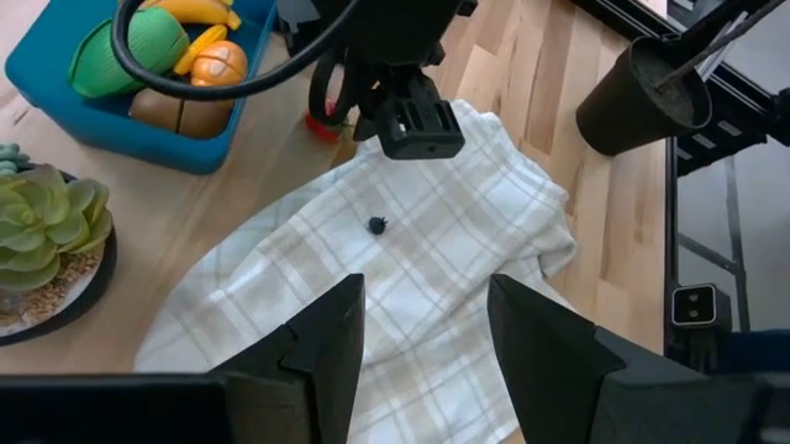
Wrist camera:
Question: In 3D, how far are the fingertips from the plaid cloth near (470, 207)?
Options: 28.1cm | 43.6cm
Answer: 28.1cm

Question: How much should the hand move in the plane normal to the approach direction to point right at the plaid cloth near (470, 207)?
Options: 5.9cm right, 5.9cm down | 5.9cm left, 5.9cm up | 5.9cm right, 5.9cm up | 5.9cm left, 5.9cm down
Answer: 5.9cm right, 5.9cm down

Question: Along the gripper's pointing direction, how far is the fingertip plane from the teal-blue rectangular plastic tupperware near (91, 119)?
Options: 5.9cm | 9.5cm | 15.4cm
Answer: 15.4cm

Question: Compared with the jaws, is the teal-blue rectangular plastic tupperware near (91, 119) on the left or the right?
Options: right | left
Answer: left

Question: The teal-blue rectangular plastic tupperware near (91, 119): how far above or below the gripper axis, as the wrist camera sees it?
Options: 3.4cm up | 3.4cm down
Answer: 3.4cm up

